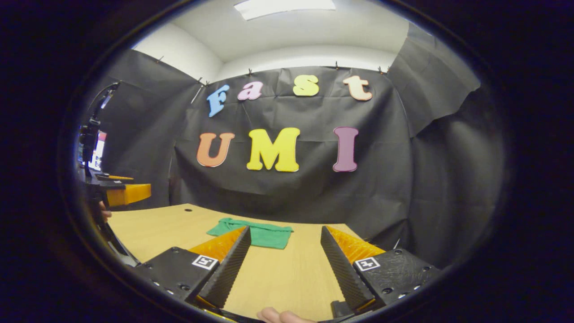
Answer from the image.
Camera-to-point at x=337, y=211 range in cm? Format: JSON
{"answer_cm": 80.7}
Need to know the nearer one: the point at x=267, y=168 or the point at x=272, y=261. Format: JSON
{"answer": "point at x=272, y=261"}
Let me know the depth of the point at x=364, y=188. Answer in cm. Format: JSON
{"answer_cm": 76.2}
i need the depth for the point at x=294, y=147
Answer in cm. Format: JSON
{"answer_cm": 86.9}
